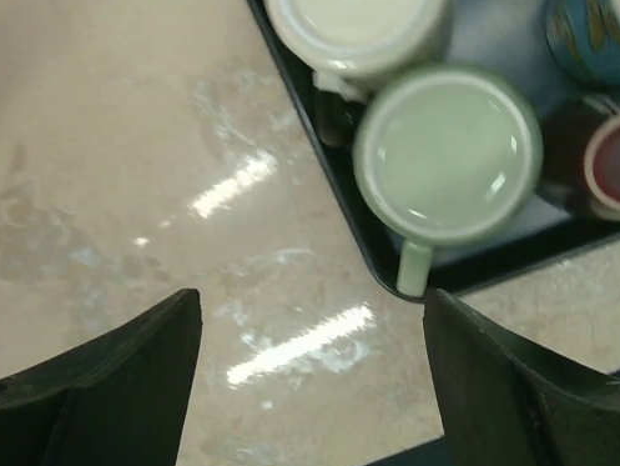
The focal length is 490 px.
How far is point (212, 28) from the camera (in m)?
0.32
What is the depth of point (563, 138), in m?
0.23
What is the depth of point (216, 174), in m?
0.34
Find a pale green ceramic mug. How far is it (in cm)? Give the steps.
Location: (449, 141)
Opposite edges: (376, 214), (518, 94)
Apparent size = √((518 − 376)² + (214 − 94)²) = 186 px
Actual size ≈ 7.8 cm
Distance from the camera = focal length × actual size / apparent size = 490 × 7.8 / 186 = 20.5 cm
